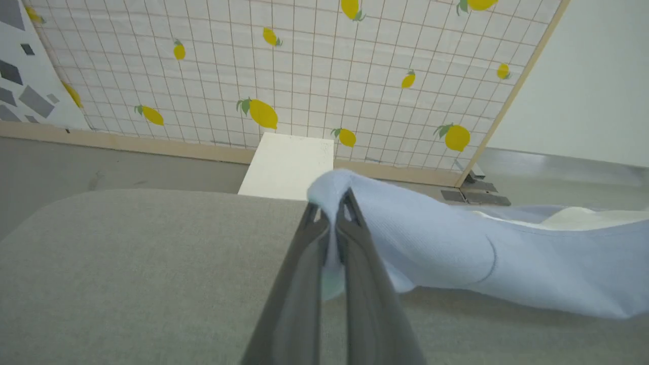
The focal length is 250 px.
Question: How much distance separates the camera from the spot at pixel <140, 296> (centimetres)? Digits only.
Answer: 19.1

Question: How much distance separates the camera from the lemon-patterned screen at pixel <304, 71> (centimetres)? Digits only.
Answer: 64.6

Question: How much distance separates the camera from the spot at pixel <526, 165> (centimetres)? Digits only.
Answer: 105.8

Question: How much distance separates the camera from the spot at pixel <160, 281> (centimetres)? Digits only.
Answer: 20.1

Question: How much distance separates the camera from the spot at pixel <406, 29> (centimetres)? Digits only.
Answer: 57.7

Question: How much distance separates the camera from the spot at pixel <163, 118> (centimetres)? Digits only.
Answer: 74.7

